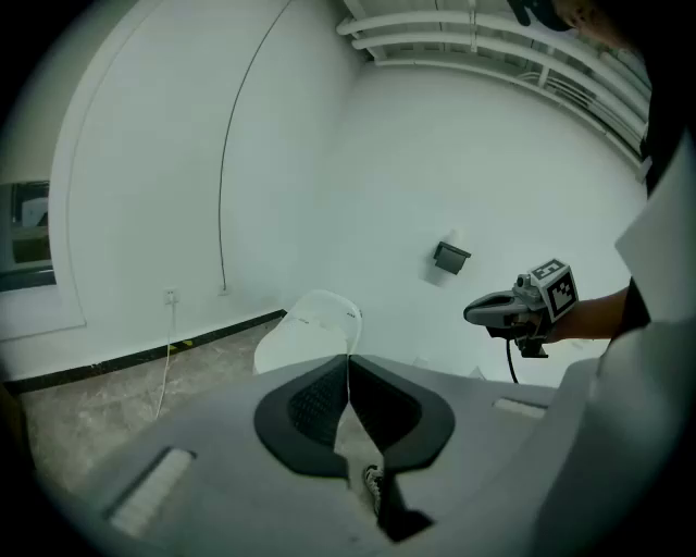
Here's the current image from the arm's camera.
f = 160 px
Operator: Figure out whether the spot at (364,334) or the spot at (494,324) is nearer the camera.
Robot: The nearer one is the spot at (494,324).
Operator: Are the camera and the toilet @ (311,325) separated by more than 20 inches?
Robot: yes
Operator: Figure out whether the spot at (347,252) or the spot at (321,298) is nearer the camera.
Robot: The spot at (321,298), it seems.
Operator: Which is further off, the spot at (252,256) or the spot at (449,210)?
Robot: The spot at (252,256) is further away.
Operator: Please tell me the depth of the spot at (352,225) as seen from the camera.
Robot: Depth: 44.2 inches.
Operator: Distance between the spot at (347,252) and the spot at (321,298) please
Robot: Best guess: 16.0 inches.
